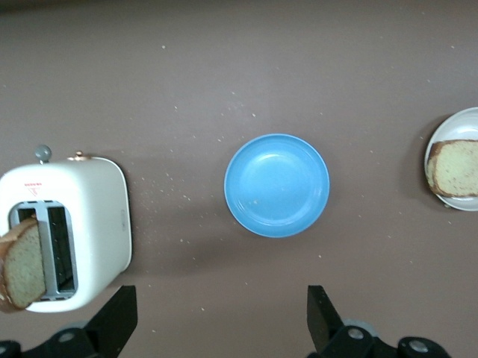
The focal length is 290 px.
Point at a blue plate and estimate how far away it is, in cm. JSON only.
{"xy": [276, 180], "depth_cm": 56.3}
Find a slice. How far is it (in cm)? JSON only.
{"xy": [22, 276], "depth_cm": 37.6}
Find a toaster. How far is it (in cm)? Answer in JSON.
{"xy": [75, 194], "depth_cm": 40.7}
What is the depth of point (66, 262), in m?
0.44
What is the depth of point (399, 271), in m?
0.60
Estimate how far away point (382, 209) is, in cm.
58.3
